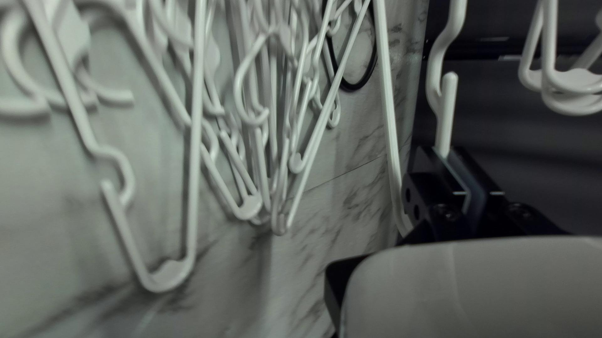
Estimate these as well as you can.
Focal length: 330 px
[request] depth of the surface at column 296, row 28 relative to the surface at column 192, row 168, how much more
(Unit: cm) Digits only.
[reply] 8.7
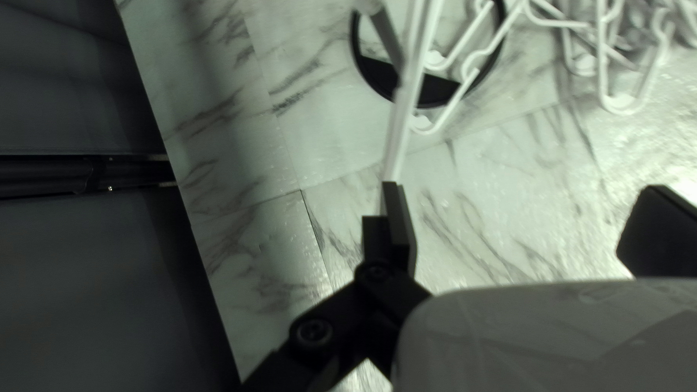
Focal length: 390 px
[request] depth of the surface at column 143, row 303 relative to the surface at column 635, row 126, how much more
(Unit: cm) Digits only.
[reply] 15.3
